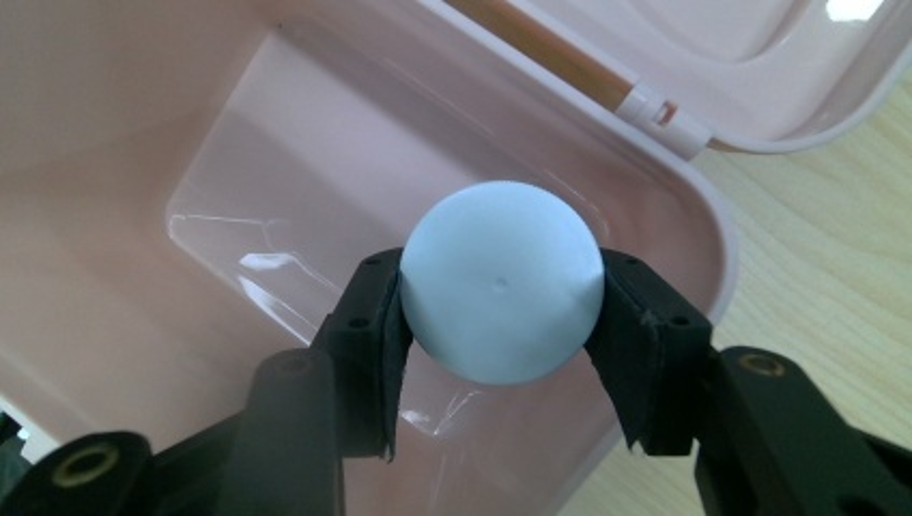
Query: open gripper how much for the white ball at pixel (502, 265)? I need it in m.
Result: 0.04m
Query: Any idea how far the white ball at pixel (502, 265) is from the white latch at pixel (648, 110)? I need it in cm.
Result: 5cm
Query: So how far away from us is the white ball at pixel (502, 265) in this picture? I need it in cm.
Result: 9cm
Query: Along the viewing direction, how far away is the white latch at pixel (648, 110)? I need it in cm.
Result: 10cm
